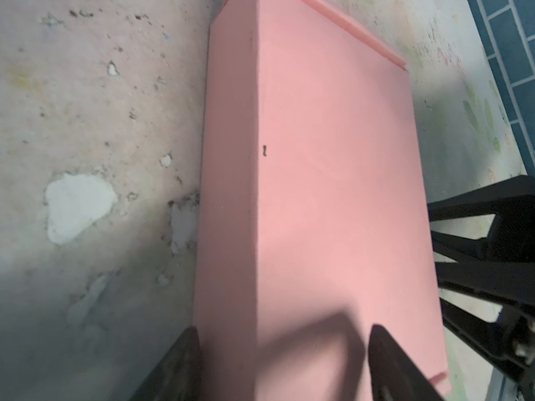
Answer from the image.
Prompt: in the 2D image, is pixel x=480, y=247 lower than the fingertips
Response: no

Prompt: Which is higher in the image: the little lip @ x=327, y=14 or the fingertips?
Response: the little lip @ x=327, y=14

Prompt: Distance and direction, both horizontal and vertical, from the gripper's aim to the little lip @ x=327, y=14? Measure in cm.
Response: right by 2.1 cm; up by 8.8 cm

